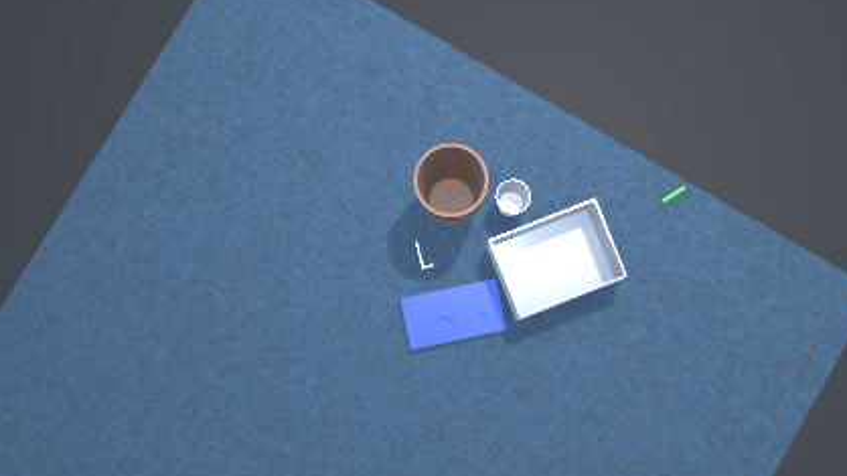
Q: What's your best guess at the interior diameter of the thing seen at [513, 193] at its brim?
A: 1.9 in
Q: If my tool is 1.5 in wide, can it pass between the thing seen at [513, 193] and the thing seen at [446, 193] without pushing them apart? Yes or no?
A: no
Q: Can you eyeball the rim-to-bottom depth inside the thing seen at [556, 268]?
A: 2.4 in
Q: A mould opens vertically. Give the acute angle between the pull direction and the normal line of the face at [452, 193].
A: 1°
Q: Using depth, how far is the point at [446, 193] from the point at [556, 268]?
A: 7.8 in
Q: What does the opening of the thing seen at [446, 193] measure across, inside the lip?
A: 3.5 in
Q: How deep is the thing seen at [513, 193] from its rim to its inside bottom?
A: 1.9 in
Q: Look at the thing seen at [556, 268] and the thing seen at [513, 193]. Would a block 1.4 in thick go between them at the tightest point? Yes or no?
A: no
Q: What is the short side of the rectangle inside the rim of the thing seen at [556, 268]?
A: 4.5 in
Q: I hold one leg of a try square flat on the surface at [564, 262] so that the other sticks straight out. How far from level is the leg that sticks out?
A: 90°
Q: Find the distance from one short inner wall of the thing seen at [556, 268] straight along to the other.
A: 6.1 in
